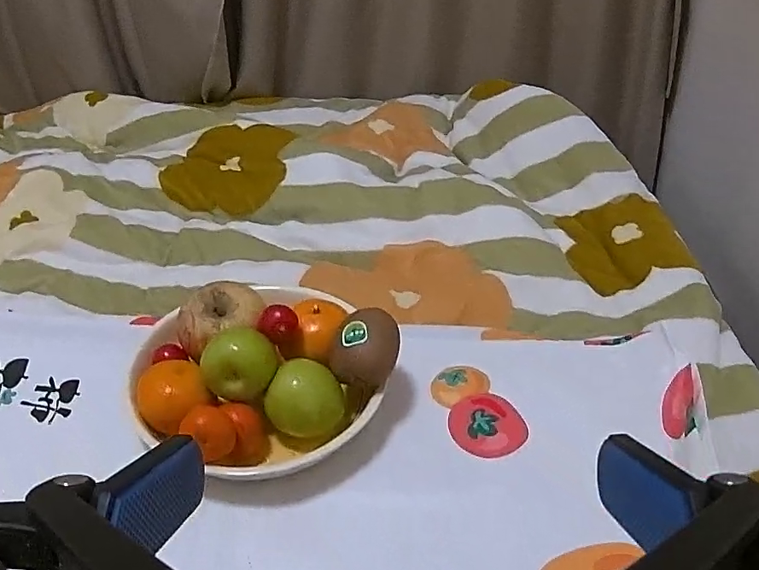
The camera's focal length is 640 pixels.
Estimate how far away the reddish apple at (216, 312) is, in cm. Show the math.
Physical size ≈ 6.8 cm
Opposite edges: (177, 333), (255, 292)
Size in pixels = √((255 - 177)² + (333 - 292)²) = 88 px
Depth = focal length · physical size / size in pixels = 640 · 6.8 / 88 = 49.5 cm
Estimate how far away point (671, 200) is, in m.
1.429
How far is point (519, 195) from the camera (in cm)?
112.5
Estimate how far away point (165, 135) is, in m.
1.238
